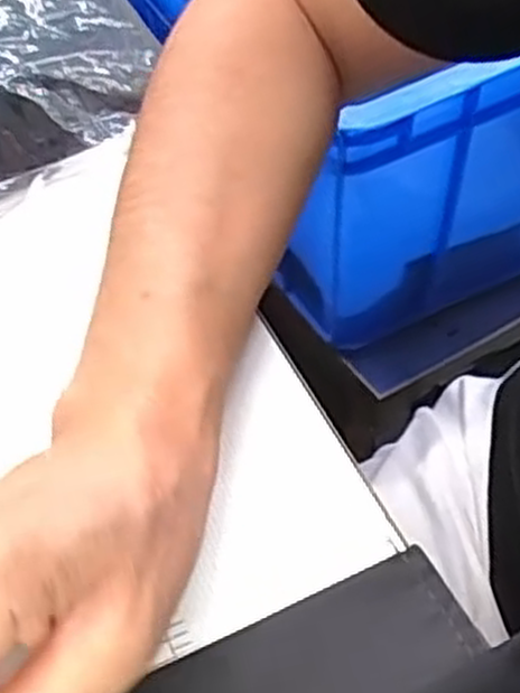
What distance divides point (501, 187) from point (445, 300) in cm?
8.1

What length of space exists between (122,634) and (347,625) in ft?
0.225

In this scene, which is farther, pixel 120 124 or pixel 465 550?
pixel 465 550

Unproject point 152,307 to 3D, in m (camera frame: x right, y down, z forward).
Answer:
(-0.031, -0.011, 0.255)

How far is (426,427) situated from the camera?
0.489 m

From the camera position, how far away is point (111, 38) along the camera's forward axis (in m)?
0.379

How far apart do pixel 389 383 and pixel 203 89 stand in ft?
1.095

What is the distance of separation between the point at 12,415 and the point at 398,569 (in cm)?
18.9

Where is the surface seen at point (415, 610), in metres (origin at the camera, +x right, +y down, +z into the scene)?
(0.041, 0.070, 0.236)

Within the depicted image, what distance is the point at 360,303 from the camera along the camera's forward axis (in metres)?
0.599

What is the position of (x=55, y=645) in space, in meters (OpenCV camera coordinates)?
(-0.044, 0.065, 0.186)

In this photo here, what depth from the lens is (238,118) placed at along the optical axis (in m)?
0.298

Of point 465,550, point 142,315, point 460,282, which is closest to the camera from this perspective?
point 142,315

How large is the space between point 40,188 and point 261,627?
0.197m

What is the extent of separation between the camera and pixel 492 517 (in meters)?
0.426

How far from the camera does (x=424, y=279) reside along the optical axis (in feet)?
1.980

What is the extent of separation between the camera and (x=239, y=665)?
0.227m

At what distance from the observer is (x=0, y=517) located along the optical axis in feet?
0.613

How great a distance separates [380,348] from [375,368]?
1.8 cm

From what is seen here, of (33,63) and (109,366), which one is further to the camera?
(33,63)

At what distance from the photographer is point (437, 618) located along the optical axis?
23.6 cm

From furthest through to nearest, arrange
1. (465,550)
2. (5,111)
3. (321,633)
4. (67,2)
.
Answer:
(465,550), (67,2), (5,111), (321,633)

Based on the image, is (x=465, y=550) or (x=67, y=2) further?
(x=465, y=550)
